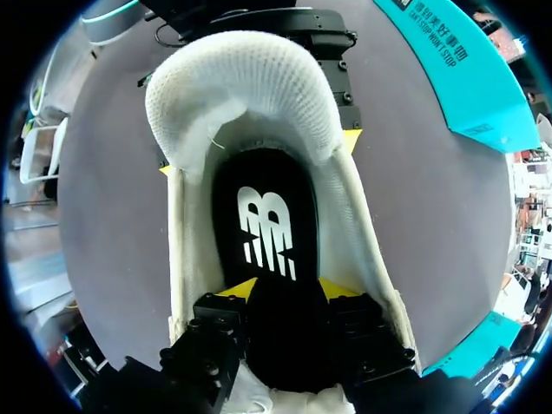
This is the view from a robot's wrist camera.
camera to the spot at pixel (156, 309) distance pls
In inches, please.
5.6 inches.
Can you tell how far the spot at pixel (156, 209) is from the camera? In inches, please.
5.6 inches.
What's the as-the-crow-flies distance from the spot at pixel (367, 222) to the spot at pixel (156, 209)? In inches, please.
6.5 inches.
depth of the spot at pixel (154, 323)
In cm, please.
14.2 centimetres.
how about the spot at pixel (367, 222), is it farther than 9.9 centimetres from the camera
No.
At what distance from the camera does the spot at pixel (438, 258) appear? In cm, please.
14.2 centimetres.
